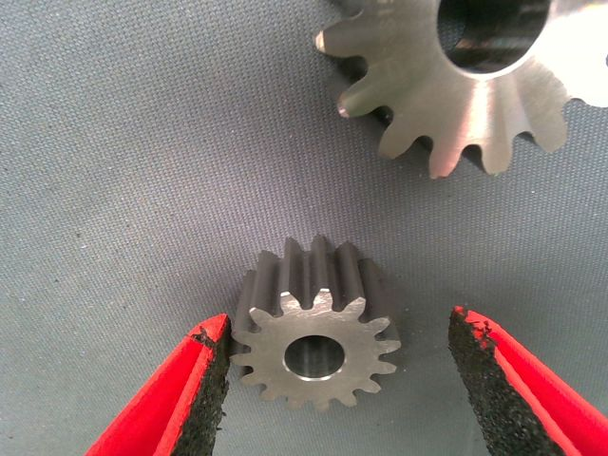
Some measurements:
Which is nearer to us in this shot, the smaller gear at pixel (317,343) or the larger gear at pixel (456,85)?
The larger gear

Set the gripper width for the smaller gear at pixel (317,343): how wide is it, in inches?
1.5 inches

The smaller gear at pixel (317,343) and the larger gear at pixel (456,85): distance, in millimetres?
68 millimetres

